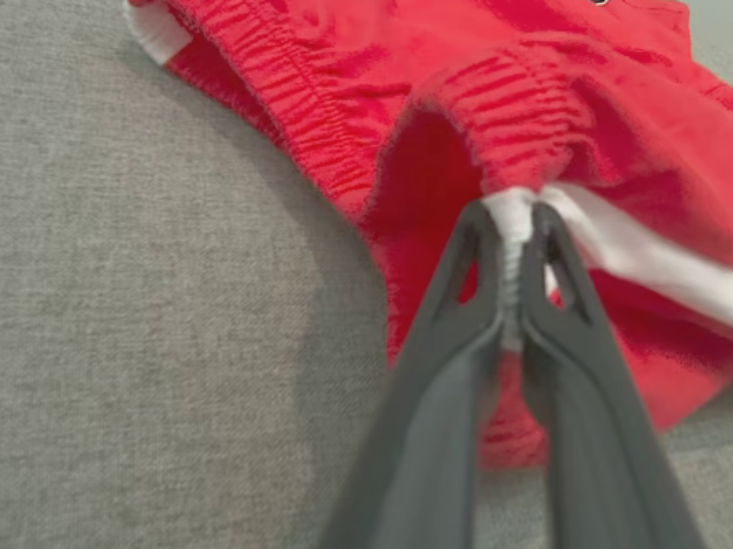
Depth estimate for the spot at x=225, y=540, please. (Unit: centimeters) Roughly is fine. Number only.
13

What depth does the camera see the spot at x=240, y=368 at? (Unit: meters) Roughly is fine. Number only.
0.15

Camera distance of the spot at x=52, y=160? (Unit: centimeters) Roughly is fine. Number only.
17

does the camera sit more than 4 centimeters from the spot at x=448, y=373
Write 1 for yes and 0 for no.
1

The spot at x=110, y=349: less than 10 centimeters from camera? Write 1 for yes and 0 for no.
0

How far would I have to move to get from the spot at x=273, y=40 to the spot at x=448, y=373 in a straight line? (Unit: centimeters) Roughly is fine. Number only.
13

